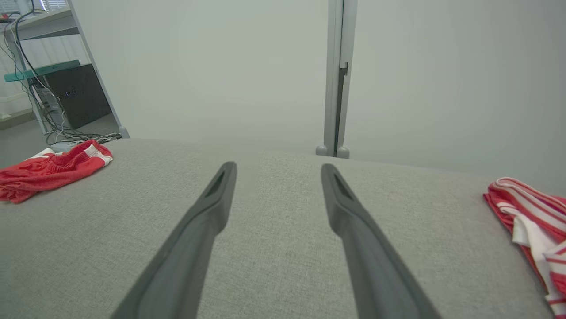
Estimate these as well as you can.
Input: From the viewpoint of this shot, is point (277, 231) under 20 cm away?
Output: No.
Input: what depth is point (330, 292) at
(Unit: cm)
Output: 20.3 cm.
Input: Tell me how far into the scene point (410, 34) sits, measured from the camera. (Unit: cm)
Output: 51.2 cm.
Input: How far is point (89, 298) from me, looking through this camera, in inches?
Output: 8.4 in.
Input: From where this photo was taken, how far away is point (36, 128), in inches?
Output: 81.2 in.
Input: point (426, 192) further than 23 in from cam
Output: No.
